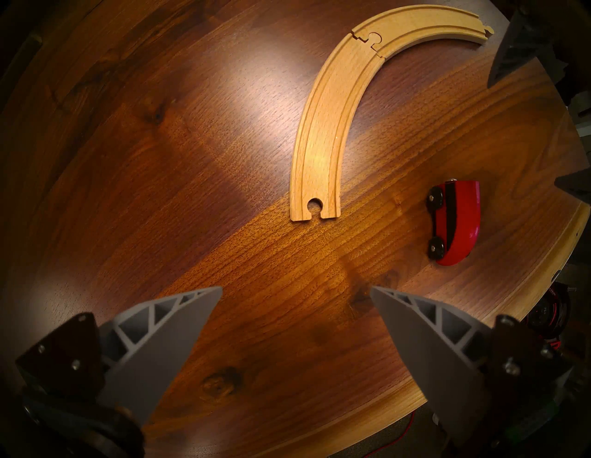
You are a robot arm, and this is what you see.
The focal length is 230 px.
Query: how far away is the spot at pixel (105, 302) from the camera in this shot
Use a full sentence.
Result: From the viewpoint of this photo, the spot at pixel (105, 302) is 19.3 cm away.
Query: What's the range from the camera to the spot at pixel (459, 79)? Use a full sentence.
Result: The spot at pixel (459, 79) is at a depth of 18.0 cm.
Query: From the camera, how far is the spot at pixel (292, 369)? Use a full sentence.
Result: From where the picture was taken, the spot at pixel (292, 369) is about 19.7 cm away.
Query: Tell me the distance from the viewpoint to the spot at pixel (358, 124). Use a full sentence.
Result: As far as I can tell, the spot at pixel (358, 124) is 18.4 cm from the camera.
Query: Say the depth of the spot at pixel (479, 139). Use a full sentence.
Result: From the viewpoint of this photo, the spot at pixel (479, 139) is 18.4 cm away.
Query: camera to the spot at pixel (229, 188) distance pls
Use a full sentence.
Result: Relative to the camera, the spot at pixel (229, 188) sits at a depth of 18.7 cm.
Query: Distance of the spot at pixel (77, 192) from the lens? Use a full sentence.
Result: From the lens, the spot at pixel (77, 192) is about 18.7 cm away.
